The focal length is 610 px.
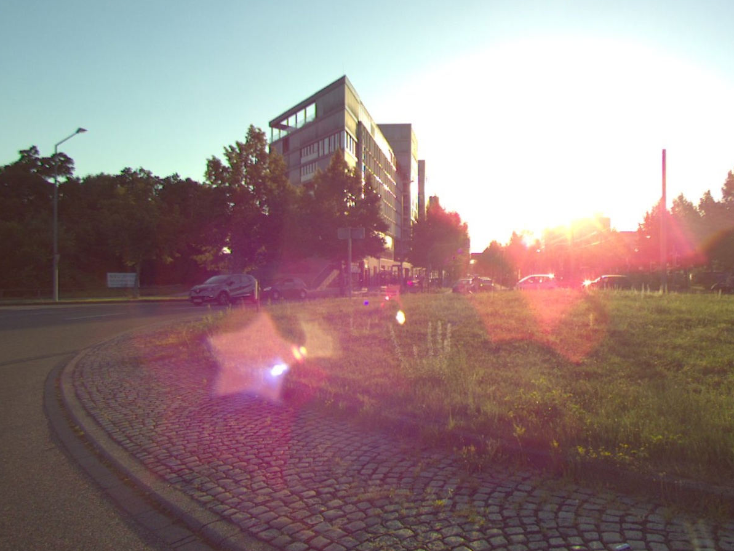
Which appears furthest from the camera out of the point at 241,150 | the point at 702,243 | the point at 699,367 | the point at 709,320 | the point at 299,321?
the point at 702,243

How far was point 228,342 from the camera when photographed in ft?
36.8

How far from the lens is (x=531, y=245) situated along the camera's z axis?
7763cm

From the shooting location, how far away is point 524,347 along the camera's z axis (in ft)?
30.5

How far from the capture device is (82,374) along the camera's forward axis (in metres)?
9.18

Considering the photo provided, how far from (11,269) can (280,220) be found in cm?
2387

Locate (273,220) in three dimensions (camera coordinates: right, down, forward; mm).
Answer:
(-6923, -4022, 46999)

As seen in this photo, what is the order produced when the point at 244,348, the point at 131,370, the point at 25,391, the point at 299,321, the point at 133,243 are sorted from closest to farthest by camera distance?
the point at 25,391
the point at 131,370
the point at 244,348
the point at 299,321
the point at 133,243

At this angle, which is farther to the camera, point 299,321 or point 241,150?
point 241,150

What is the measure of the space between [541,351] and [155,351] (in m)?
6.77

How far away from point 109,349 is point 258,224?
3636 centimetres

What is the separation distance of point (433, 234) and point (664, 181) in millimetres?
44749

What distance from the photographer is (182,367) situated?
9333 mm

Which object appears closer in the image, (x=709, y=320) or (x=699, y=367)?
(x=699, y=367)

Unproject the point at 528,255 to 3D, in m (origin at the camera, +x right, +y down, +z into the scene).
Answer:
(21.09, -2.58, 78.24)

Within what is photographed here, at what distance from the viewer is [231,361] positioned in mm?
8908

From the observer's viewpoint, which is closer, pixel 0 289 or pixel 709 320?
pixel 709 320

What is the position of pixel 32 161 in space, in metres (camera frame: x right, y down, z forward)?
(-37.39, -12.55, 72.93)

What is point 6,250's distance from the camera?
53.2 meters

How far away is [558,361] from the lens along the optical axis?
25.9ft

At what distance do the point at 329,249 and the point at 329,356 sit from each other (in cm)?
4660

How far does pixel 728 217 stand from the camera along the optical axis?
6461 centimetres

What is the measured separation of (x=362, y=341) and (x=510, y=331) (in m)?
2.95
